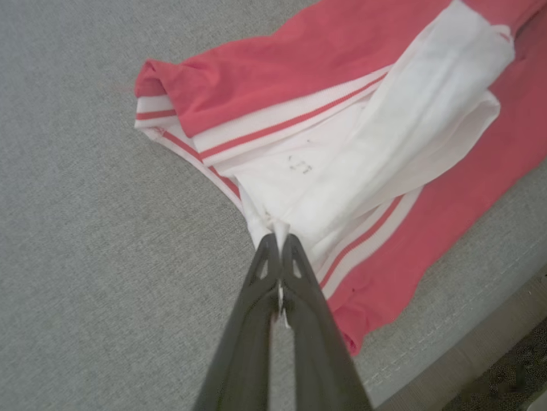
[request] How far back from the lens is pixel (78, 16)?
[reply] 20.3cm
[request] Is pixel (70, 175) nearer to the camera than pixel (484, 73), or the other way round?
[reply] pixel (484, 73)
[request] Is pixel (439, 316) nearer than 31cm to the camera or not? Yes or no?
[reply] yes
